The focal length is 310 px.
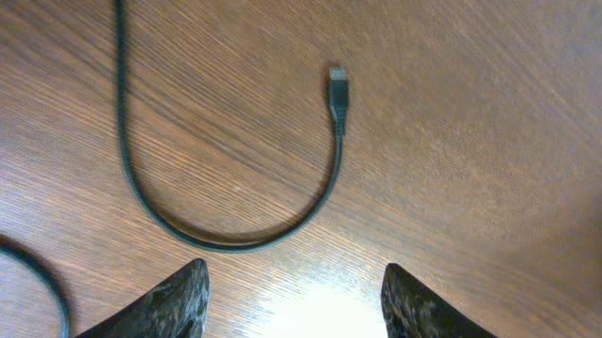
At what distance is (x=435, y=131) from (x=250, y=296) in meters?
0.191

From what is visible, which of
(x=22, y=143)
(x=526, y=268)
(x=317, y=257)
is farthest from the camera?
(x=526, y=268)

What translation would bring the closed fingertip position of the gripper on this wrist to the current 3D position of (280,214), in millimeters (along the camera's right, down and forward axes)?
(-14, -2, 125)

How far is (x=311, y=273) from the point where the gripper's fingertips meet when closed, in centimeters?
14.7

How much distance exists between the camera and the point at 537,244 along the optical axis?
0.294m

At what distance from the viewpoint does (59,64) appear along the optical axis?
171mm

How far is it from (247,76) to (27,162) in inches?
5.43

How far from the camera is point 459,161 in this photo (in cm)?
25.3

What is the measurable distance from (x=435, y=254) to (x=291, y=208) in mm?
138

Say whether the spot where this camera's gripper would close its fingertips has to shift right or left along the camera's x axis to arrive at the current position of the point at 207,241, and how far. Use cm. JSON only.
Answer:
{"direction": "left", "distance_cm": 6.4}

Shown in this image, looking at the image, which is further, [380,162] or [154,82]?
[380,162]

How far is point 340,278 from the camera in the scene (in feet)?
0.793

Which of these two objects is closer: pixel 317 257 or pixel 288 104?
pixel 288 104

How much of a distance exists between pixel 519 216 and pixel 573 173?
0.235ft

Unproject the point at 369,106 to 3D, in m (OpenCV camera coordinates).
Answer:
(0.050, -0.047, 0.224)

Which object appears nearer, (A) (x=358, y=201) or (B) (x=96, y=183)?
(B) (x=96, y=183)

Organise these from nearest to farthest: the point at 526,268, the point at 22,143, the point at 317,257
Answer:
the point at 22,143 → the point at 317,257 → the point at 526,268

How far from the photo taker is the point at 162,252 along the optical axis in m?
0.203

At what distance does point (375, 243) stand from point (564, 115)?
21.4 cm

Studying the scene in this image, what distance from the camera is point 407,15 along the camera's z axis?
0.221 metres

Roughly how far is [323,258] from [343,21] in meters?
0.173

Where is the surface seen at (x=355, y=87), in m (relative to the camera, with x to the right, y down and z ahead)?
(0.038, -0.059, 0.219)

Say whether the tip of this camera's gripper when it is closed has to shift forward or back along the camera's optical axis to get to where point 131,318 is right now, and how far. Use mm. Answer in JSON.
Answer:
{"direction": "back", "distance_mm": 36}

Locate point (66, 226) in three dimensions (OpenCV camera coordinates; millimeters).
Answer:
(-144, 35, 185)

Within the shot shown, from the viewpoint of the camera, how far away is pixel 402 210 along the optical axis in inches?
9.71

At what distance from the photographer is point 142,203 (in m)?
0.193

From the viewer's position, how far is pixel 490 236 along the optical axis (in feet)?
0.906
